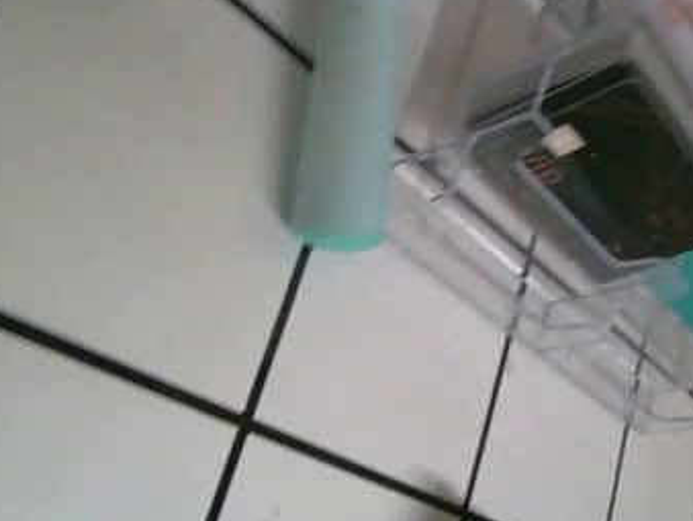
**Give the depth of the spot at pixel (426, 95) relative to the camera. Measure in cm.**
26.9

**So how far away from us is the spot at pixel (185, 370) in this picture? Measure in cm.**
20.2

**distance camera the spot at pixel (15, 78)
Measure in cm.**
17.8

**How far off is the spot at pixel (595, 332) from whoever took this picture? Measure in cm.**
33.5

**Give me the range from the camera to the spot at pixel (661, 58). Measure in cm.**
21.9

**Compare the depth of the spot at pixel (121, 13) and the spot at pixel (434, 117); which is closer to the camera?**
spot at pixel (121, 13)

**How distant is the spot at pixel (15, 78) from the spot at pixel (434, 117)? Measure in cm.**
13.7

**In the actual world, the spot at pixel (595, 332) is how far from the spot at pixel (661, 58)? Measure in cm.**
14.6

